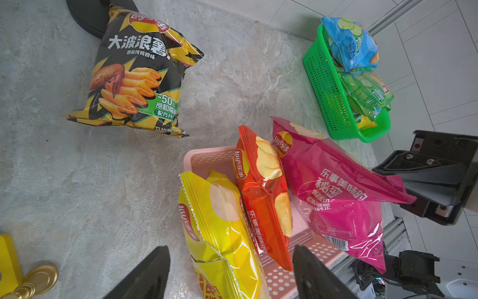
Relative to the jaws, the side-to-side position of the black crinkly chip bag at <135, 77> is 140 mm to the left.
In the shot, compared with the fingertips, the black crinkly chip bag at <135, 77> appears higher.
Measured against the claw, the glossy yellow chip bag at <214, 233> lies left.
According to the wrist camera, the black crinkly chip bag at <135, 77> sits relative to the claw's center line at 74 mm up.
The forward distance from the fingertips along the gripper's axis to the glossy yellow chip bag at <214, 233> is 42 mm.
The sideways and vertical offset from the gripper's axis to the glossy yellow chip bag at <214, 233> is 16 mm to the left and 36 mm down.
